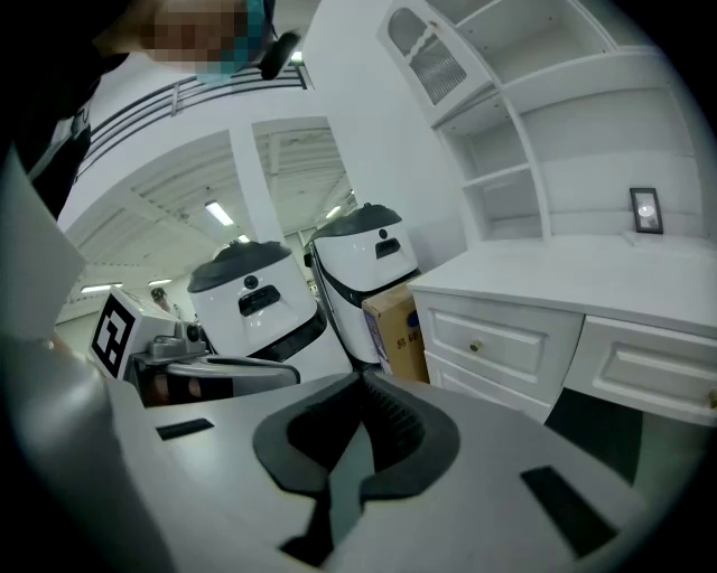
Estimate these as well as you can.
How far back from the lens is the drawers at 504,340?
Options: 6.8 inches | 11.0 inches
11.0 inches
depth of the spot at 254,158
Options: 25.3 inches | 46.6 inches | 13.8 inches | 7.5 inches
46.6 inches
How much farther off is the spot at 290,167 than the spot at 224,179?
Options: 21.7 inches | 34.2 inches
21.7 inches
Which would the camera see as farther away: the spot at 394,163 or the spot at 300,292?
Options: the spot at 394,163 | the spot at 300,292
the spot at 394,163
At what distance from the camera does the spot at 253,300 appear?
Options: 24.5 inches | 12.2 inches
24.5 inches
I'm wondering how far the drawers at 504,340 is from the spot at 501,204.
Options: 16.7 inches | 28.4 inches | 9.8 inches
28.4 inches
